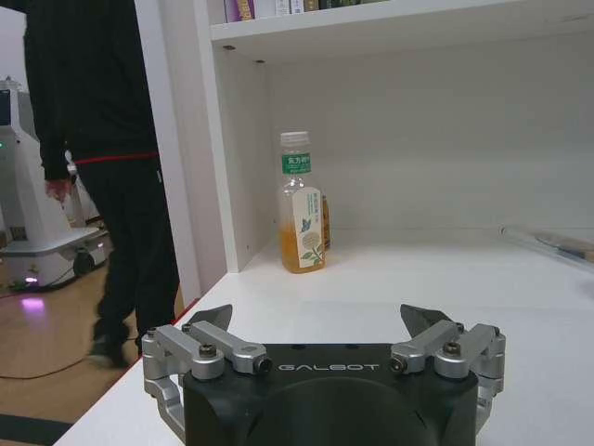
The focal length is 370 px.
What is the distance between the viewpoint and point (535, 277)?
19.09 inches

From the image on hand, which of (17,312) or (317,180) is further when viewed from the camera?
(17,312)

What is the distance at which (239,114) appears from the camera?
0.568 meters

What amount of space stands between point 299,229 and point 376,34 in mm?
292

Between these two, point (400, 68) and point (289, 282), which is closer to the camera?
point (289, 282)

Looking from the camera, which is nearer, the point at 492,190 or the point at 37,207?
the point at 492,190

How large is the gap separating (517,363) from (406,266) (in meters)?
0.249

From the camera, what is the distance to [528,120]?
0.627m

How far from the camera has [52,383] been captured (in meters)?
1.524

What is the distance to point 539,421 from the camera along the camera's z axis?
25.3cm

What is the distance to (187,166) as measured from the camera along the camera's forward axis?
802mm

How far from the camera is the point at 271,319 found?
0.423 meters

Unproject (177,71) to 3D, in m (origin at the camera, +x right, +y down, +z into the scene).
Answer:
(-0.247, -0.324, 0.747)

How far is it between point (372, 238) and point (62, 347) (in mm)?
1778

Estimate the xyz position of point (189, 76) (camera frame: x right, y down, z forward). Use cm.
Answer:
(-22.1, -31.1, 74.5)

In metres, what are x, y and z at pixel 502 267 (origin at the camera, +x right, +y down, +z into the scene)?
(0.295, 0.056, 0.522)

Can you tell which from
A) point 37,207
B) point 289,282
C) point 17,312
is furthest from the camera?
point 37,207

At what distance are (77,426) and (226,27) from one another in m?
0.458

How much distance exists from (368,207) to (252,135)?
0.885ft

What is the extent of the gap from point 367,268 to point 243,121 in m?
0.304

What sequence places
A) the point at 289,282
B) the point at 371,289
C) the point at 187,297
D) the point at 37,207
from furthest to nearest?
the point at 37,207, the point at 187,297, the point at 289,282, the point at 371,289

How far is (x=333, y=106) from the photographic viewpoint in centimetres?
69.1

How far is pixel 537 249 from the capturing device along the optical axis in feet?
1.857
